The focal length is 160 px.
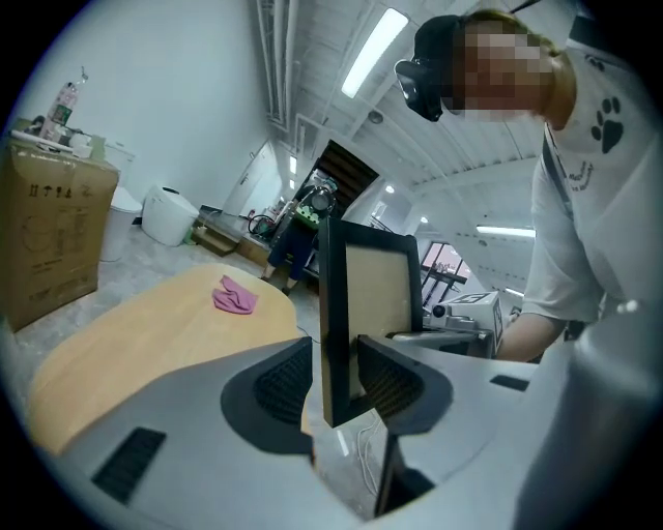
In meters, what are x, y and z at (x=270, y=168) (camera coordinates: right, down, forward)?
(-2.024, -2.948, 4.294)

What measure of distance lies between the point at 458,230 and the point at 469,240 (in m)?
0.480

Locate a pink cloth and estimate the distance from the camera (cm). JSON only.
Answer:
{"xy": [236, 298], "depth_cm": 50.2}

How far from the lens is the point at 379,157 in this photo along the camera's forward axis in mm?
2561

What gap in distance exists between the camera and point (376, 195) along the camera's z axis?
303.3 cm

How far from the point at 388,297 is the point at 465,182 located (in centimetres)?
280.1

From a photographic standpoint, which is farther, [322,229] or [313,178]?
[313,178]

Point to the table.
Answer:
[155,331]

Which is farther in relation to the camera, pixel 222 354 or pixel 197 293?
pixel 197 293

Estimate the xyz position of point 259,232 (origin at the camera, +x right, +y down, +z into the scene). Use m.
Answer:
(-1.548, -0.602, 2.988)

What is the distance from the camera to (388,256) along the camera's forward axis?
5.27 inches

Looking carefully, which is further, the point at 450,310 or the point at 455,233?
the point at 455,233

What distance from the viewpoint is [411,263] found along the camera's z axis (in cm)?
14.9

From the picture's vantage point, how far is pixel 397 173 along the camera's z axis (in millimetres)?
2709

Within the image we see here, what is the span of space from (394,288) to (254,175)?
4.646 m

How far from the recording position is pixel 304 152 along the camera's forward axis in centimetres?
353.0

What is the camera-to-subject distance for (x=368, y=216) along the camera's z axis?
9.747ft

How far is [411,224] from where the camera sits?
3036mm

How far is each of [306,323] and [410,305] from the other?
1595mm
